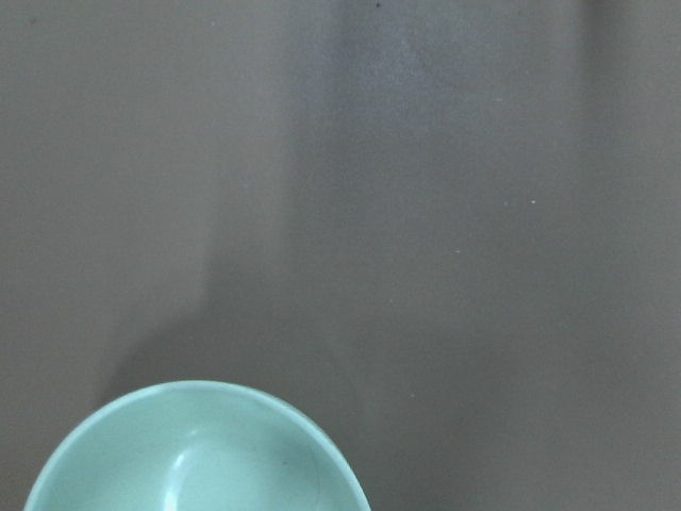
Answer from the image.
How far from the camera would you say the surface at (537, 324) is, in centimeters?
23.1cm
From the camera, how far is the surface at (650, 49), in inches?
9.4in
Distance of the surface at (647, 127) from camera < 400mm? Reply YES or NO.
YES
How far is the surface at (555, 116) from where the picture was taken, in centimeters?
23.9cm
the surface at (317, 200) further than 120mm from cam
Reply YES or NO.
YES
